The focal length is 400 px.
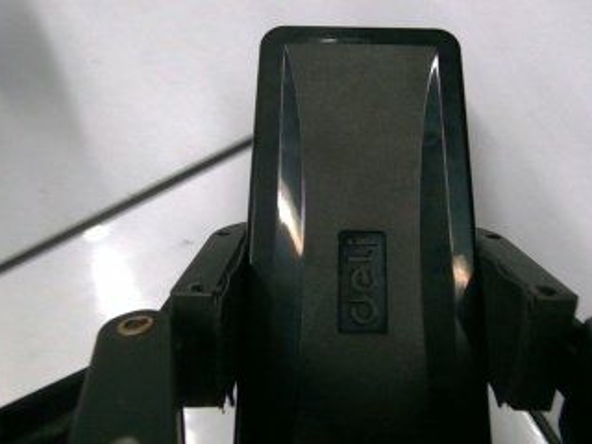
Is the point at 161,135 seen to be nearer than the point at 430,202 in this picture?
No

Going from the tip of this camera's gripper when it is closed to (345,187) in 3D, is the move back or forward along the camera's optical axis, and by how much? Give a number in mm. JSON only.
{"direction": "back", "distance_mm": 32}

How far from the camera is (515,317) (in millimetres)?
63

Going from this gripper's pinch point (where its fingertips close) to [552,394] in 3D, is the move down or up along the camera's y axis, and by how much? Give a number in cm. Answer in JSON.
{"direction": "down", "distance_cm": 2.2}

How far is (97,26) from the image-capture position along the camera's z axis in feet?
0.470

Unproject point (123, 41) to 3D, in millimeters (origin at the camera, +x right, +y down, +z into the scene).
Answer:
(-60, -63, 141)

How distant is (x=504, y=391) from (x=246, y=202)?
8.1cm

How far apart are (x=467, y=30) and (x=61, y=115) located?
0.141m

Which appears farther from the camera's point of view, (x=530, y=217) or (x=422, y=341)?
(x=530, y=217)

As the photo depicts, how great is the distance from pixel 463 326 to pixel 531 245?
6.1 cm

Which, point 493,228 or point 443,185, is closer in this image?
point 443,185

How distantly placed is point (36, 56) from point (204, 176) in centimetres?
7.7

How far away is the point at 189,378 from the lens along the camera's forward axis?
2.57 inches

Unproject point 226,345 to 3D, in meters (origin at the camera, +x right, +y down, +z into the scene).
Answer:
(-0.011, 0.021, 0.068)

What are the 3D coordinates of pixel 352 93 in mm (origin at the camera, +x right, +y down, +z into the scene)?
(12, -27, 84)

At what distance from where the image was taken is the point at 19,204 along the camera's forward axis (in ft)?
0.416

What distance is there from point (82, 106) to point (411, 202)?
114 millimetres

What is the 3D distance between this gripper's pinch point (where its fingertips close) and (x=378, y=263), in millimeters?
36

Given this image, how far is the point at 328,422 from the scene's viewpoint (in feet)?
0.229

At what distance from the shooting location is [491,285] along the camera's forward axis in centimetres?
7.2

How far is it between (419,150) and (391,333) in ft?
0.120

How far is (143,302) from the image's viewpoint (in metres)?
0.115

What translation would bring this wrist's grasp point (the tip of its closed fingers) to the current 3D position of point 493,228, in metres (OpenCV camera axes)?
(0.046, -0.004, 0.007)

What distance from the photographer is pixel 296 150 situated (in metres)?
0.082

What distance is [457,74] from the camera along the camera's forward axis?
0.085 meters
